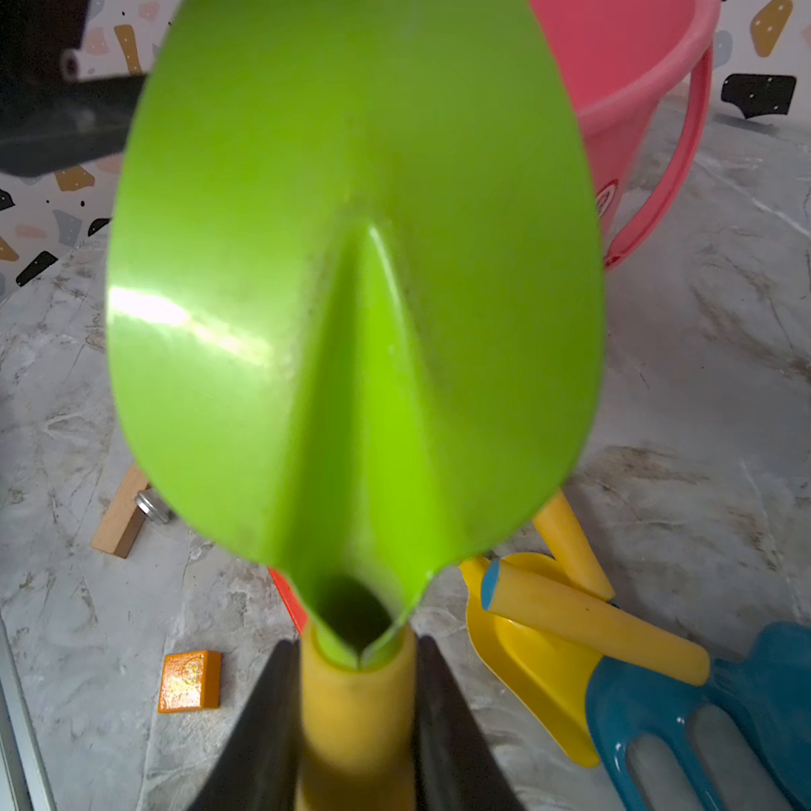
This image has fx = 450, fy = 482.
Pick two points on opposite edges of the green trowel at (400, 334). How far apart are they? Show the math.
Real size ≈ 6.3 cm
Edge pixels: (106, 334), (604, 334)
Apparent size = 604 - 106 = 498 px
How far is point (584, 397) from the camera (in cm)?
5.9
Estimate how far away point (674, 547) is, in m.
0.26
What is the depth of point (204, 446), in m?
0.06
